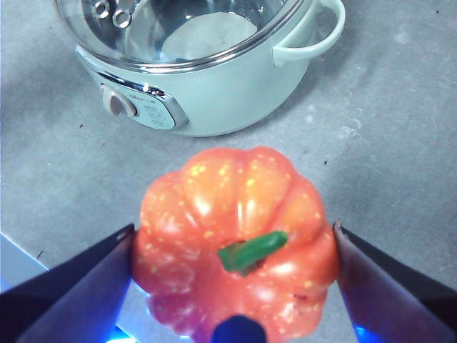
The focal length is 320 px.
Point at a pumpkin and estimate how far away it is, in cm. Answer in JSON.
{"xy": [235, 244], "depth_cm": 9.7}
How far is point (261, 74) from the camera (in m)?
0.283
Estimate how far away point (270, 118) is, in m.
0.379
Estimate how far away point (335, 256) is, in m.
0.107
